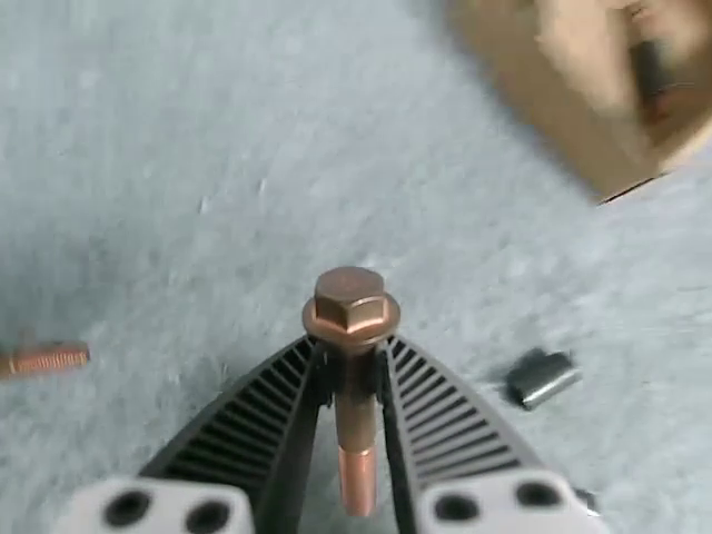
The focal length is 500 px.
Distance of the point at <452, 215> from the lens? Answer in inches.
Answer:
10.8
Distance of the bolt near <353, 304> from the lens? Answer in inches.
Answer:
4.3
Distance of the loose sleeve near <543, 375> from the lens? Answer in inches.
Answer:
10.0
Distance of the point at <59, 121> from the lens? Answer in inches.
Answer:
9.6
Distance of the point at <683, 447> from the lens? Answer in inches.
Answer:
10.9
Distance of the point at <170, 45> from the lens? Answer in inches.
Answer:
10.3
